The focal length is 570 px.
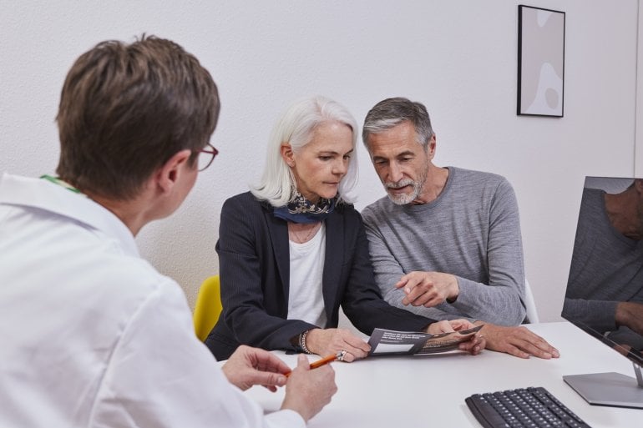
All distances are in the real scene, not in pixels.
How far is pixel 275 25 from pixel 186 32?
1.24 feet

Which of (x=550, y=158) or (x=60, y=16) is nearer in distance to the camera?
(x=60, y=16)

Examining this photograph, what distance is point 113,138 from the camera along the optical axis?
2.59 ft

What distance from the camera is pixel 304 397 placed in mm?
1021

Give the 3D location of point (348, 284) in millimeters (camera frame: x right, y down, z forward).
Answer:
(94, 242, 1960)

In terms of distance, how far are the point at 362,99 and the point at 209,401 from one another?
201 cm

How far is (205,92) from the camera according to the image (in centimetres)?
86

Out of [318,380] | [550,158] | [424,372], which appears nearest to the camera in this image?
[318,380]

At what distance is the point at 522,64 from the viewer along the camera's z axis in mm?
2977

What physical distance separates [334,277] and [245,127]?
799 mm

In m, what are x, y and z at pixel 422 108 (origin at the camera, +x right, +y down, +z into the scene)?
(0.37, -0.38, 2.06)

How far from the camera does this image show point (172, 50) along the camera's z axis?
853 millimetres

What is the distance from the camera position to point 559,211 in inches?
125

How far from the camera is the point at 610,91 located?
10.7 feet

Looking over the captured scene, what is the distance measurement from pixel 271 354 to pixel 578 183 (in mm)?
2588

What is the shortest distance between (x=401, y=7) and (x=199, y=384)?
2298mm

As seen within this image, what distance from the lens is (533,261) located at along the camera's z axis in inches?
123

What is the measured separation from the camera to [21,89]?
75.7 inches

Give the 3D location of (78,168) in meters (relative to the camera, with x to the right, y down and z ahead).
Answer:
(-0.35, -0.07, 0.83)

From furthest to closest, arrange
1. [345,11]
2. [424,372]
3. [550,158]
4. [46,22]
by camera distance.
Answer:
[550,158], [345,11], [46,22], [424,372]

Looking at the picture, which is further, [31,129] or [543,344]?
[31,129]

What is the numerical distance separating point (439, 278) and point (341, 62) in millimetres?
1239
